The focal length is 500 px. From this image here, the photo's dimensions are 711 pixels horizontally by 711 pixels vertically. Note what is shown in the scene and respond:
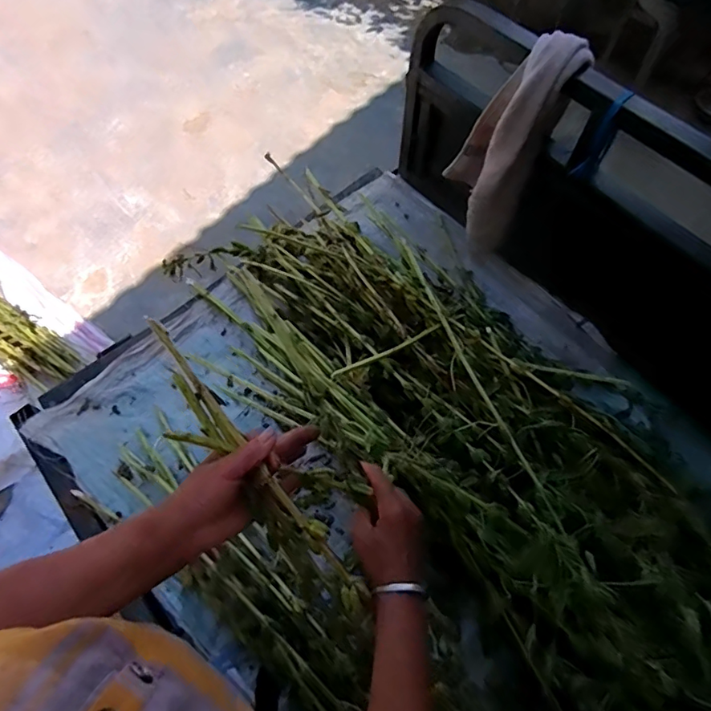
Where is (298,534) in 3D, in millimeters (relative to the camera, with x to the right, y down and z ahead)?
(-53, 167, 463)

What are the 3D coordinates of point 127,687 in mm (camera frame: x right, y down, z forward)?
(-128, 187, 280)

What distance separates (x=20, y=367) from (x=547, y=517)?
1.480 metres

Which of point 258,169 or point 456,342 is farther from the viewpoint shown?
point 258,169

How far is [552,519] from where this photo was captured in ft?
2.284

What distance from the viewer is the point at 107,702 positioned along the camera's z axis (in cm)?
26.1

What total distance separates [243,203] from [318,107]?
0.632 meters

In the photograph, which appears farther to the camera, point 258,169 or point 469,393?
point 258,169

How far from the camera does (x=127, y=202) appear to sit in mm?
1846

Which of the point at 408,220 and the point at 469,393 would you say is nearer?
the point at 469,393

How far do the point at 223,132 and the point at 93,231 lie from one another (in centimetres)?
66.6

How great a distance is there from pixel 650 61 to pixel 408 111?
5.874 ft

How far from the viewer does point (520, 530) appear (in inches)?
27.34

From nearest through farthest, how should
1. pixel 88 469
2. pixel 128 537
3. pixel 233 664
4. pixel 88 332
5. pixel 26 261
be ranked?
pixel 128 537
pixel 233 664
pixel 88 469
pixel 88 332
pixel 26 261

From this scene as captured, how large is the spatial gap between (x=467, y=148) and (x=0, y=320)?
1.415 m

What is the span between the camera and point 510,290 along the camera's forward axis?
3.353 ft

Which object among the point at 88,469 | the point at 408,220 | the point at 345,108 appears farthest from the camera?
the point at 345,108

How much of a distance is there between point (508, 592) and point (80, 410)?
0.766m

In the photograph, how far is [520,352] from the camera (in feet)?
2.981

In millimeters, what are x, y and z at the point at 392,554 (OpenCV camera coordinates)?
(36, 194, 485)

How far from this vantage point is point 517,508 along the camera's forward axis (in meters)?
0.720

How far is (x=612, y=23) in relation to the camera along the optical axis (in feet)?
6.790

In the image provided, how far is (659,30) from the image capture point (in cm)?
202.8
